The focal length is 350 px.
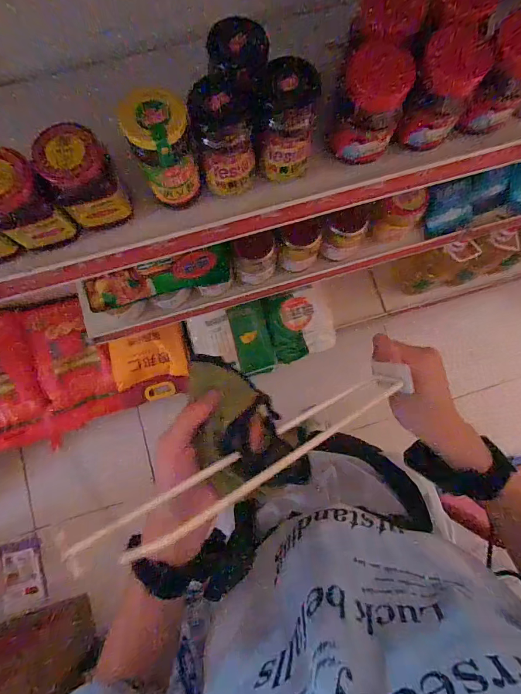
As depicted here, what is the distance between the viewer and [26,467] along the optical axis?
146.0 cm

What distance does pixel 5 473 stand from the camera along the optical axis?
4.616 ft

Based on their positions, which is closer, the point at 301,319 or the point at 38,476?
the point at 301,319

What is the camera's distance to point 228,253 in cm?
65.4

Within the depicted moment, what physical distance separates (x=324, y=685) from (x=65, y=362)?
1212mm

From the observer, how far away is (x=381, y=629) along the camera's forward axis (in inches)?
9.95

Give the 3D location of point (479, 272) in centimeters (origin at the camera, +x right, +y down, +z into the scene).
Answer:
(75.5, -25.8, 119.8)

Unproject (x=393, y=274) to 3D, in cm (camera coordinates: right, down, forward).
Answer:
(49.2, -26.8, 128.6)

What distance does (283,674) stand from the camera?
24.8 cm

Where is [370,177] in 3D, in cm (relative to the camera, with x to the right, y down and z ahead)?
(15.2, -23.5, 48.1)

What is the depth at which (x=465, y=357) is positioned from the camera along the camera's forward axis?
1598 millimetres

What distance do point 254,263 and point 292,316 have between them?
0.526 m

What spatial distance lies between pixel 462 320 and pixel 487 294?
0.469ft

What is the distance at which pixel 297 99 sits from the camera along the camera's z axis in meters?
0.392

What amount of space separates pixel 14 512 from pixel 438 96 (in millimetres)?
1945

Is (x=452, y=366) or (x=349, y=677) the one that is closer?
(x=349, y=677)

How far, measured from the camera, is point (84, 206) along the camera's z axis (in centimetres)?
40.3

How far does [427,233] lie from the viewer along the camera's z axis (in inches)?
33.03

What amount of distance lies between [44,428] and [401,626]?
1.353 m

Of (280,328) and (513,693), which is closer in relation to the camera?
(513,693)

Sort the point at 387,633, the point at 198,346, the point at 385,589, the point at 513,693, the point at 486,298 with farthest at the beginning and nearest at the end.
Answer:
the point at 486,298 → the point at 198,346 → the point at 385,589 → the point at 387,633 → the point at 513,693

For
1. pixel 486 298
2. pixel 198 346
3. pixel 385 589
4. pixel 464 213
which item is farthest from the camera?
pixel 486 298

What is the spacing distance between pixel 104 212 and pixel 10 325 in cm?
99.7
